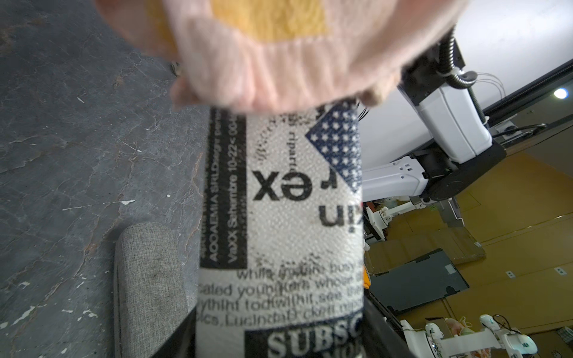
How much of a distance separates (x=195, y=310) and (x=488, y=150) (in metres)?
0.426

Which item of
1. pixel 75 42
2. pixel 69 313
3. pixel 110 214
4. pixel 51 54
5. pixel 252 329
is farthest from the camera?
pixel 75 42

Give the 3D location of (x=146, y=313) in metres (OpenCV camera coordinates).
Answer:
(-0.135, 0.121, 0.195)

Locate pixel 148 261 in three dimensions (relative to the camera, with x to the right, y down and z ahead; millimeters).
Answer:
(-150, 82, 221)

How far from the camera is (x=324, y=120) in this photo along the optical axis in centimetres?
7.0

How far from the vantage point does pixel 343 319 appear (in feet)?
0.223

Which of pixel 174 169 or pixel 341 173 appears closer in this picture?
pixel 341 173

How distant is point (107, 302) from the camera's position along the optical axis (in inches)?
8.05

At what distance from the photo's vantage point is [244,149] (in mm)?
66

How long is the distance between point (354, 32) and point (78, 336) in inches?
11.52

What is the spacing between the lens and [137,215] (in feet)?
0.867

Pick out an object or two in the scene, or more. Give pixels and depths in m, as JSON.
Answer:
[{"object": "case", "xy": [278, 217], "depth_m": 0.067}, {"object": "cloth", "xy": [278, 46], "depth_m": 0.051}]

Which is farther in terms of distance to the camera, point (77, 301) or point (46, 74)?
point (46, 74)

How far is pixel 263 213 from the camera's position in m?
0.066

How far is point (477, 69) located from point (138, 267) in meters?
0.810

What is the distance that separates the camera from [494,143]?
30.7 centimetres

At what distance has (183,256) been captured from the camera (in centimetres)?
28.6

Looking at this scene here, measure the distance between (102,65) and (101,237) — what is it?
11.02 inches
